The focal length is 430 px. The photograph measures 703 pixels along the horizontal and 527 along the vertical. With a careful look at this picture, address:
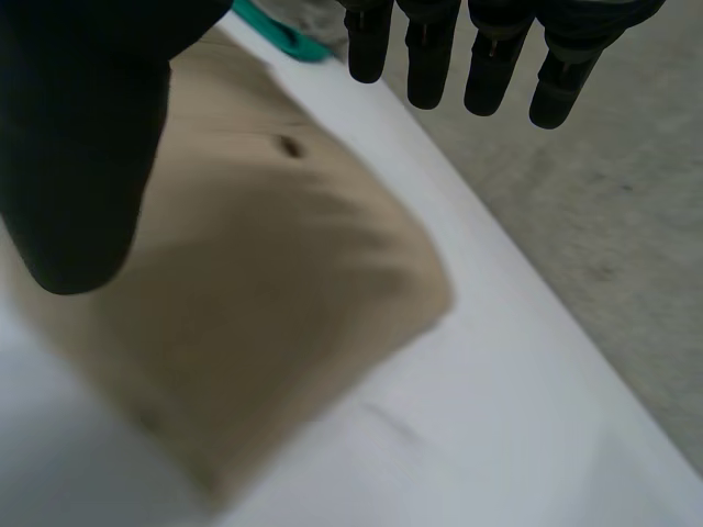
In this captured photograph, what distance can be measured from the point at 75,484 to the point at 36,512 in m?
0.01

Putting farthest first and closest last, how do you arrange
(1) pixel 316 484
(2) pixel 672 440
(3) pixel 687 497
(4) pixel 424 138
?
(4) pixel 424 138 > (2) pixel 672 440 > (3) pixel 687 497 > (1) pixel 316 484

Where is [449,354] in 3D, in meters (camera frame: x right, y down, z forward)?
(0.076, 0.070, 0.321)

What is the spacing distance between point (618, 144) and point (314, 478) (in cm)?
62.5

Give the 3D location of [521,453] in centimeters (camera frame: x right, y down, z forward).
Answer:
(12.1, 13.5, 29.9)

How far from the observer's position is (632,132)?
1.931ft

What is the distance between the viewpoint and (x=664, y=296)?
57.2cm

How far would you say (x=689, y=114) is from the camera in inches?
21.69

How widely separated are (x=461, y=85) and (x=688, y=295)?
0.46 meters

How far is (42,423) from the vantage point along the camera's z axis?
0.14 m

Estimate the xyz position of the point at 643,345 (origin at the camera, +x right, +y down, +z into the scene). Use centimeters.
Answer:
(40.5, 11.7, 58.8)

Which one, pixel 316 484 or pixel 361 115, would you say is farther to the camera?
pixel 361 115

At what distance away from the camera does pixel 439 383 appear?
289mm

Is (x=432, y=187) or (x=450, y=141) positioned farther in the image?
(x=450, y=141)

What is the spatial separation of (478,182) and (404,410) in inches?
21.75

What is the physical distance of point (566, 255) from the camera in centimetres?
64.4

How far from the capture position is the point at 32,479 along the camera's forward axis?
130mm

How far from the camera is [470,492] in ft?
0.79

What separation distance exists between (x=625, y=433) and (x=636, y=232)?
274 millimetres

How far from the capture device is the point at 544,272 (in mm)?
663

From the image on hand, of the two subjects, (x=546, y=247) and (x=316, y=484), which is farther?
(x=546, y=247)

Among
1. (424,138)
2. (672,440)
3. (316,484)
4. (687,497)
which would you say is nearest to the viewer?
(316,484)

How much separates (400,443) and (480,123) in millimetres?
616
